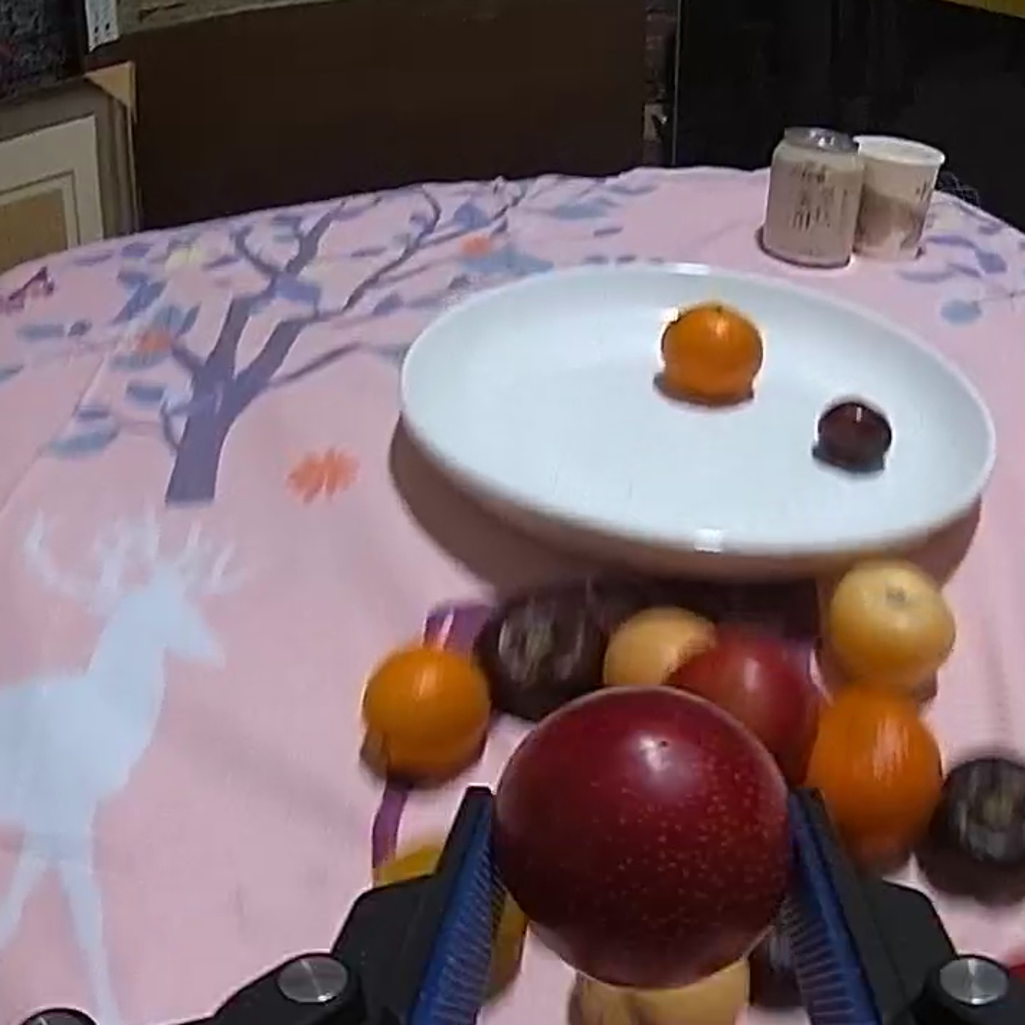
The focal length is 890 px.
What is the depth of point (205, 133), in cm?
110.7
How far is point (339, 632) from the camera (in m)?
0.29
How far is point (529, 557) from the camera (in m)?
0.32
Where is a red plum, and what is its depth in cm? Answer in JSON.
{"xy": [644, 837], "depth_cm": 9.6}
